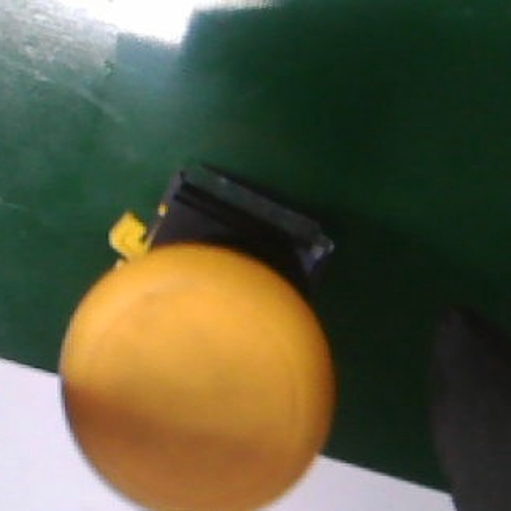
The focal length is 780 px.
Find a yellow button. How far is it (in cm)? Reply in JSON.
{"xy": [199, 375], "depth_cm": 10.5}
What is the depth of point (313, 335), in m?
0.108
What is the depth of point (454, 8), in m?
0.172
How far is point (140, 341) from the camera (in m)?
0.106
